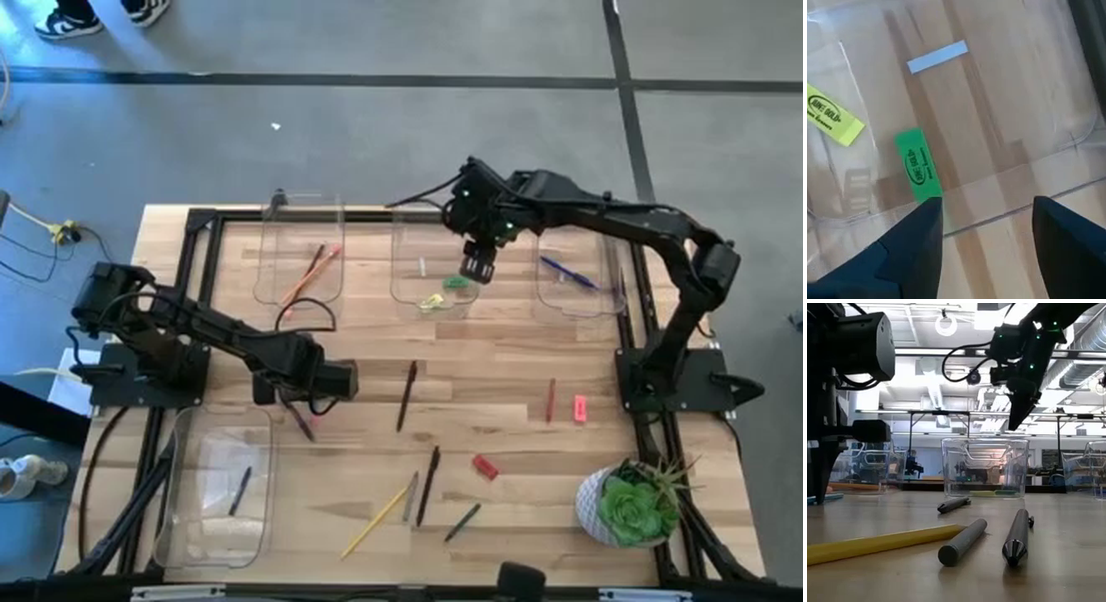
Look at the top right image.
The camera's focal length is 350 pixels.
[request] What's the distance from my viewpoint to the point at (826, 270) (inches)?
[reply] Maybe 9.3 inches.
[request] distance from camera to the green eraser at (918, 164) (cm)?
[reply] 24.0 centimeters or so.
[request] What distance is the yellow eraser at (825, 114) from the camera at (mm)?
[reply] I'd say 231 millimeters.
